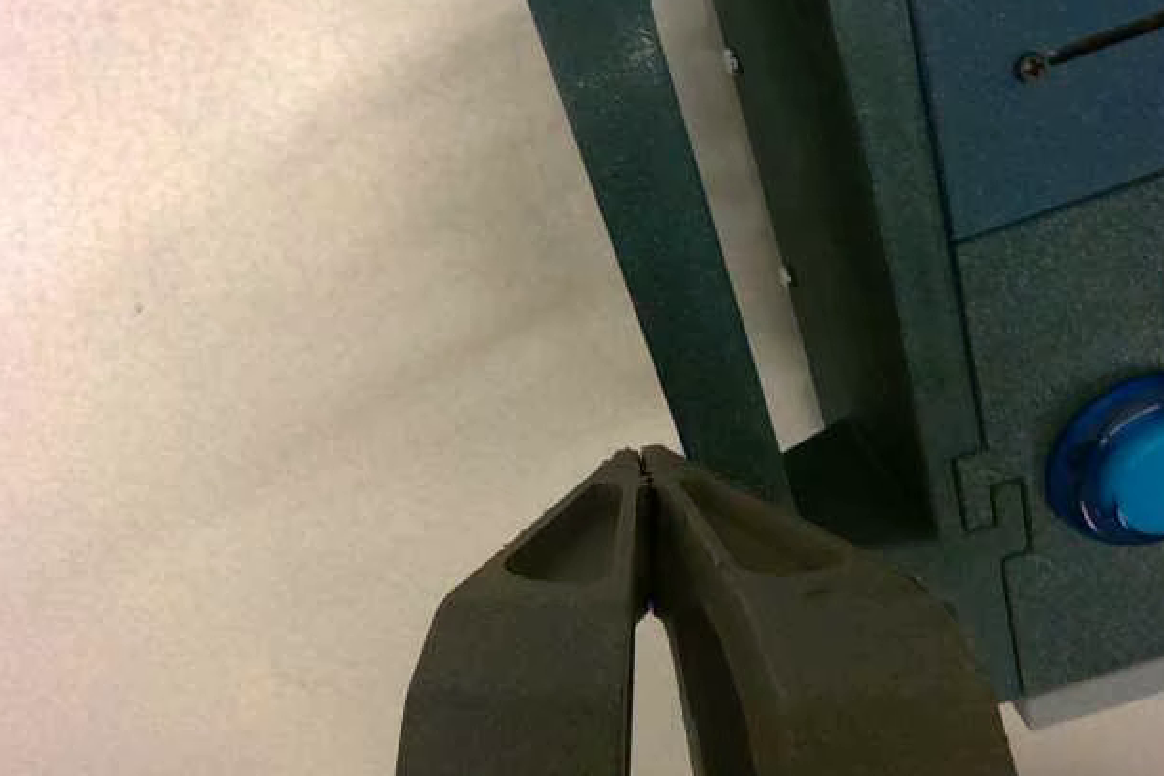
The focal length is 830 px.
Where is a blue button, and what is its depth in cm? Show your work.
Position in the image: (1147, 457)
Edge pixels: (1146, 375), (1146, 541)
Span in pixels = 541 - 375 = 166 px
Physical span: about 2.6 cm
Depth = focal length * physical span / span in pixels = 830 * 2.6 / 166 = 13.0 cm
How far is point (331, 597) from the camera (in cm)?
23.6
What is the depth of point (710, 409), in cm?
12.4
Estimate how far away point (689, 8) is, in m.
0.18
